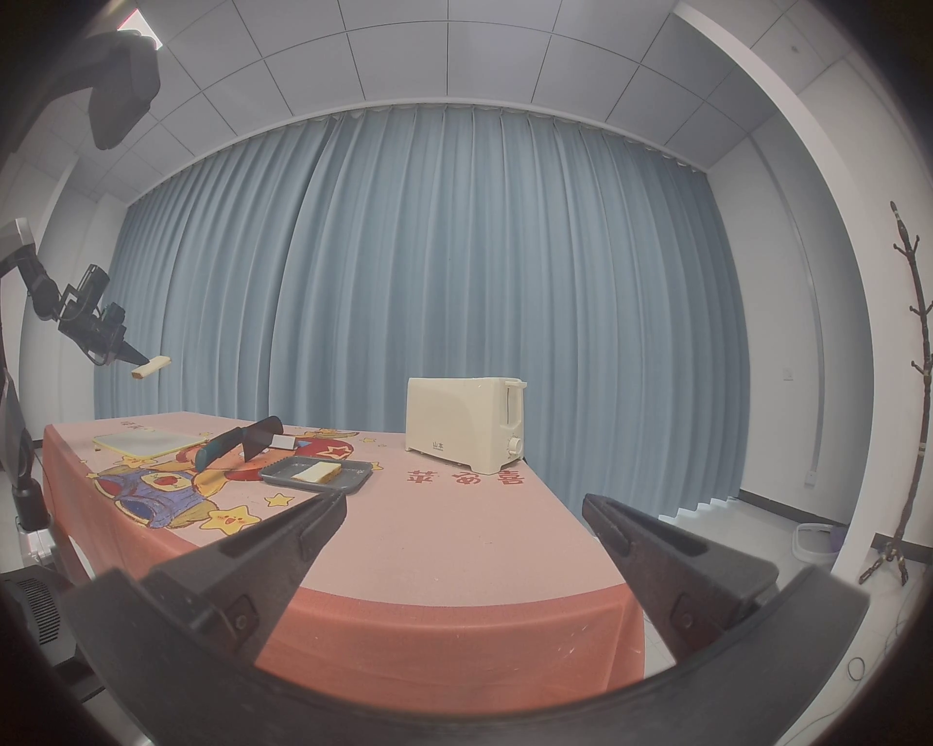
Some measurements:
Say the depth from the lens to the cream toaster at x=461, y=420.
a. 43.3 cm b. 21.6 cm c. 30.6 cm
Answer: a
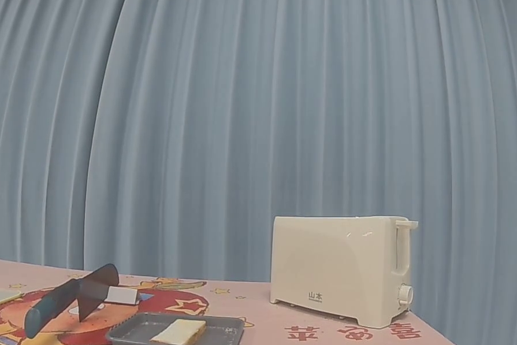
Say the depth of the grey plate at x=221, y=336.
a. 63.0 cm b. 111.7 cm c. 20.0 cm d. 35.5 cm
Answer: d
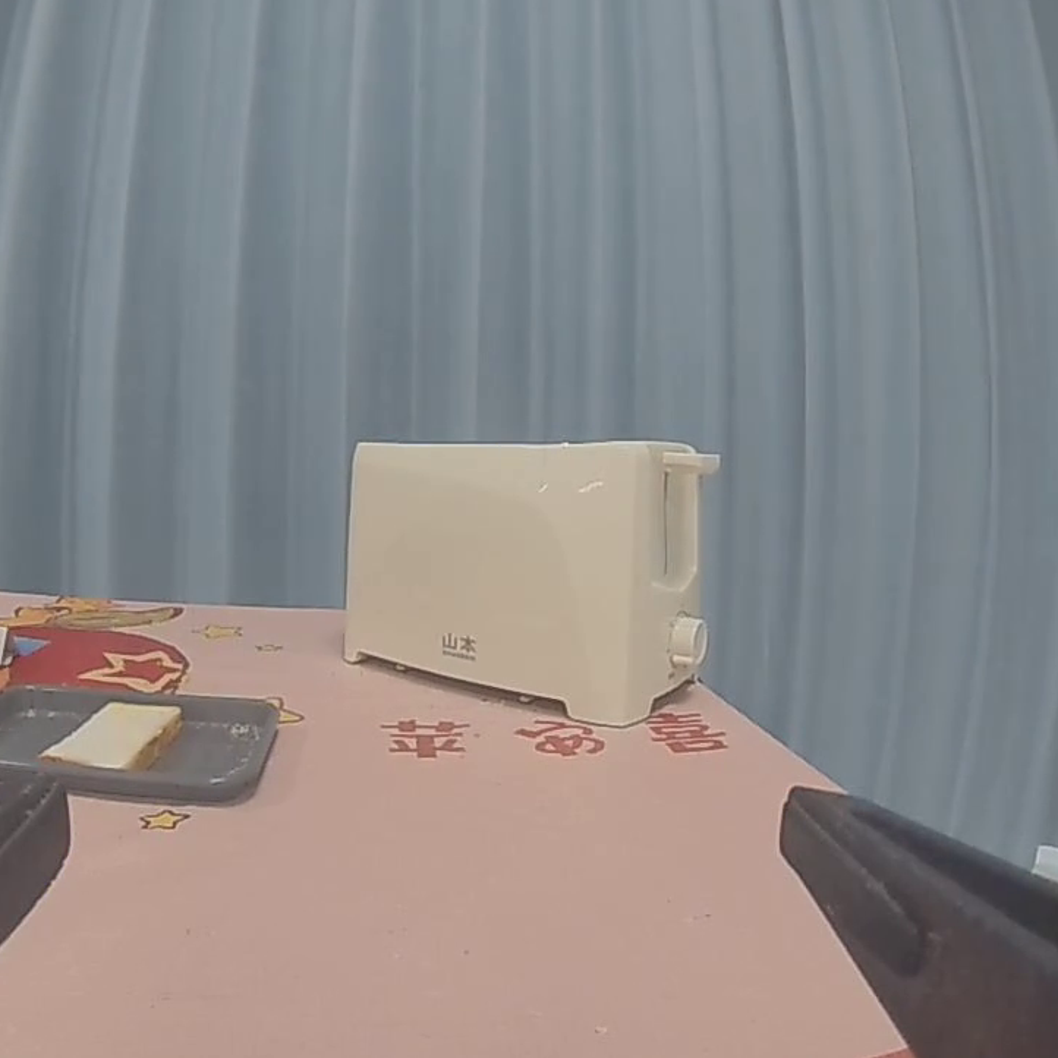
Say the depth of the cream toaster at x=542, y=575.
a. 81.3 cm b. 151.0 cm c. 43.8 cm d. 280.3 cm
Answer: c
